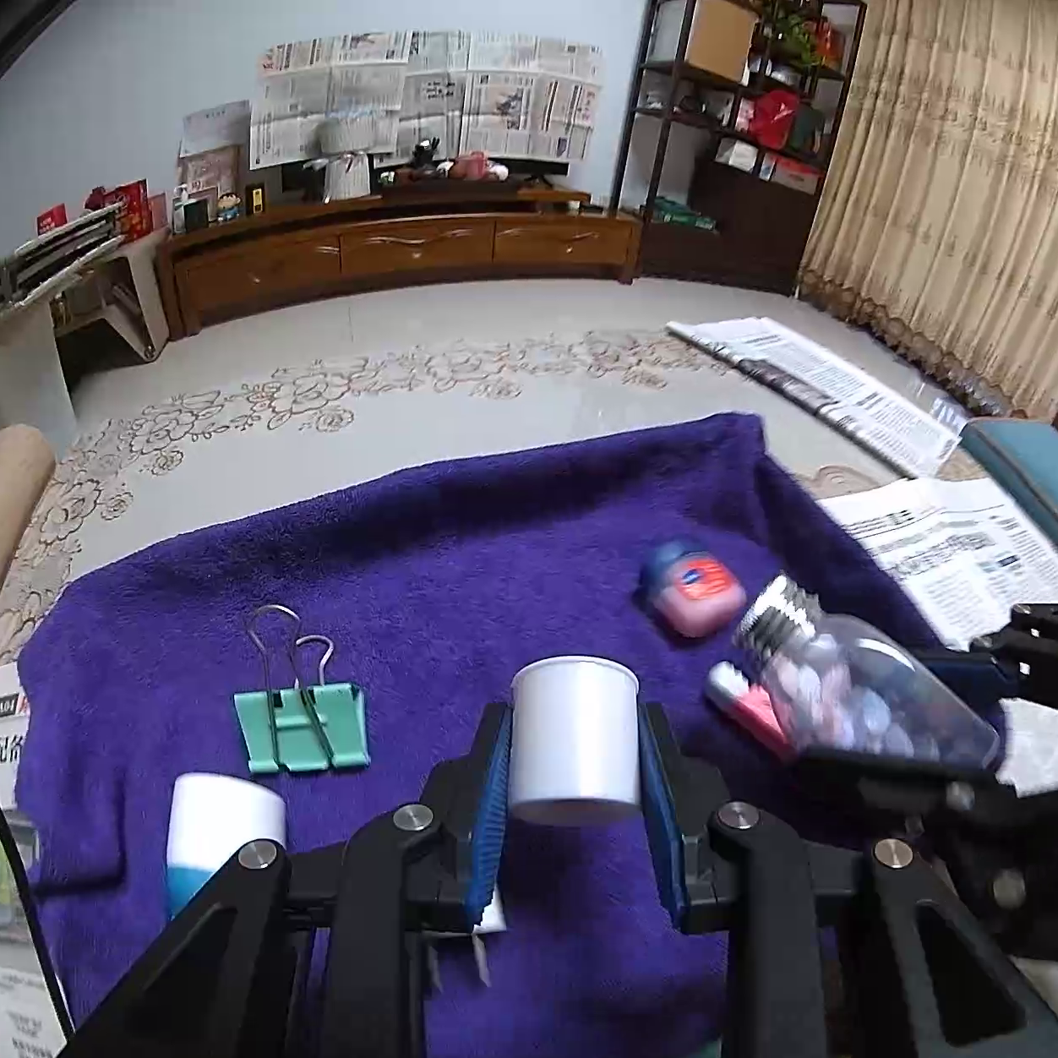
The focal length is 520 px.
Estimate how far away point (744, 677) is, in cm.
17.9
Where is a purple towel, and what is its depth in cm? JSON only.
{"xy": [446, 575], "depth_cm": 20.6}
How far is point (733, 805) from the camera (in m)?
0.08
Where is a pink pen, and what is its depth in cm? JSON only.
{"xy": [750, 706], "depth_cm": 17.0}
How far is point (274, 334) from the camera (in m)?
1.30
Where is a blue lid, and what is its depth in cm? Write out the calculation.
Location: (667, 559)
Edges: (638, 587), (689, 542)
Apparent size = sqrt((689 - 638)^2 + (587 - 542)^2) = 68 px
True size ≈ 2.7 cm
Depth = focal length * true size / apparent size = 520 * 2.7 / 68 = 20.6 cm
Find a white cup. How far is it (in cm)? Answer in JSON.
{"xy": [575, 732], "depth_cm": 9.8}
